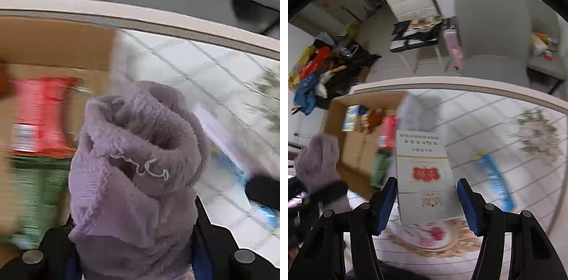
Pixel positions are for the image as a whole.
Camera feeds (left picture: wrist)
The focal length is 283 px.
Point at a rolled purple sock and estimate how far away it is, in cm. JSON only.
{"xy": [138, 179], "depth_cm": 8.9}
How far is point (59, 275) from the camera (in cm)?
7.3
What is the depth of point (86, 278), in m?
0.09
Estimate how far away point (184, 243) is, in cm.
9.5
